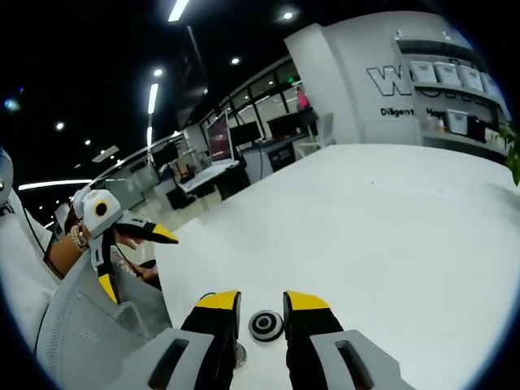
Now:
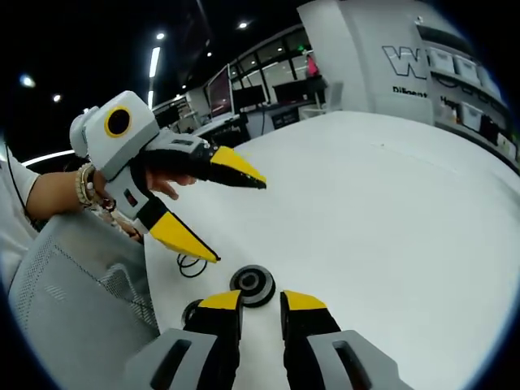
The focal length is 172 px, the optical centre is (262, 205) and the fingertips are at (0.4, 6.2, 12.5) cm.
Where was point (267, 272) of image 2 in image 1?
[277, 315]
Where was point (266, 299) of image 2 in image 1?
[277, 335]
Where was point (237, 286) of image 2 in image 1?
[254, 327]
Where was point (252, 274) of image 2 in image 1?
[265, 317]
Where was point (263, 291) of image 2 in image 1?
[275, 329]
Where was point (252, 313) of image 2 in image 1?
[264, 346]
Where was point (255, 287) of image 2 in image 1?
[268, 327]
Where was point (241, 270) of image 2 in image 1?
[257, 314]
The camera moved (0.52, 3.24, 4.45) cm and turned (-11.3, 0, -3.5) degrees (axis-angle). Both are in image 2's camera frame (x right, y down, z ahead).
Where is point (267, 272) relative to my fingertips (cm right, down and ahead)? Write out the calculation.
Match in image 1: (277, 315)
Lens distortion: too large to triangulate
Depth by eye ~ 15.4 cm
Right of the camera ~ 0.5 cm
Down from the camera ~ 6.4 cm
From the fingertips = (right, down, depth) - fingertips = (0.5, 6.4, 15.4) - (0.4, 6.2, 12.5) = (0.1, 0.2, 2.9) cm
Is that point where the fingertips would close? no
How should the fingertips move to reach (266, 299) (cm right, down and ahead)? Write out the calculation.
Match in image 1: (277, 335)
Lens distortion: too large to triangulate
Depth by eye ~ 13.9 cm
Right of the camera ~ 0.3 cm
Down from the camera ~ 8.5 cm
From the fingertips = (right, down, depth) - fingertips = (0.3, 8.5, 13.9) - (0.4, 6.2, 12.5) = (-0.1, 2.3, 1.4) cm
Is that point where the fingertips would close? no
